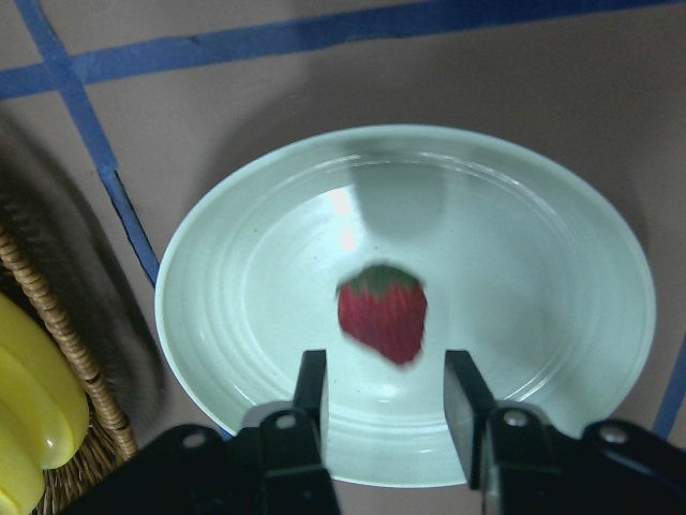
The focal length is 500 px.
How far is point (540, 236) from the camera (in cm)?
18.2
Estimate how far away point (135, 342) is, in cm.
25.2
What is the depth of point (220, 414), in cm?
23.9
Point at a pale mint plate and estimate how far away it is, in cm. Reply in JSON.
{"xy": [534, 273], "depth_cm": 19.5}
